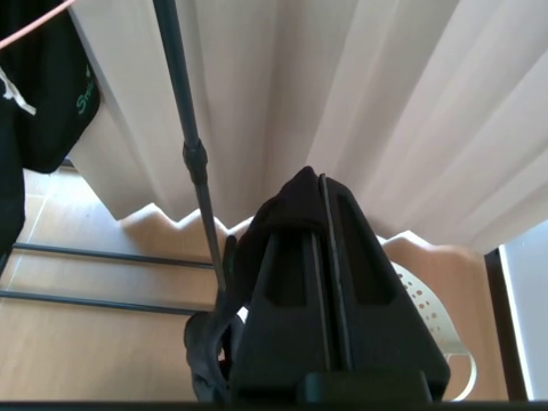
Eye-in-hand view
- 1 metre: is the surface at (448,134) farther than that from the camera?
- No.
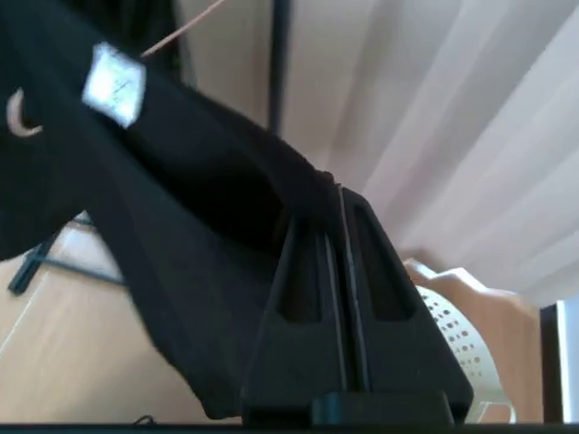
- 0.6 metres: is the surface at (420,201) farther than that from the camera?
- Yes.
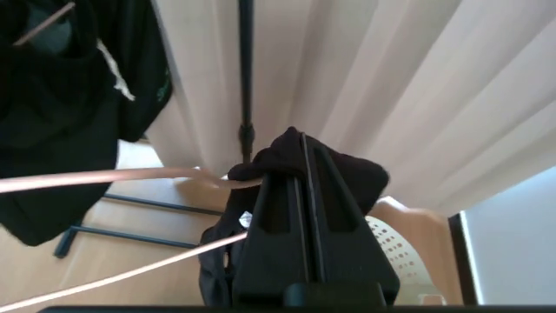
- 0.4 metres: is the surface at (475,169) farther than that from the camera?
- Yes.
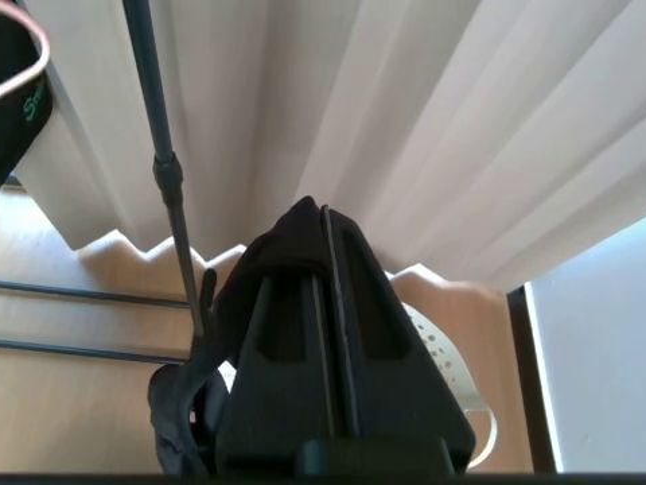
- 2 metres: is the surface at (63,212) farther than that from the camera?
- No.
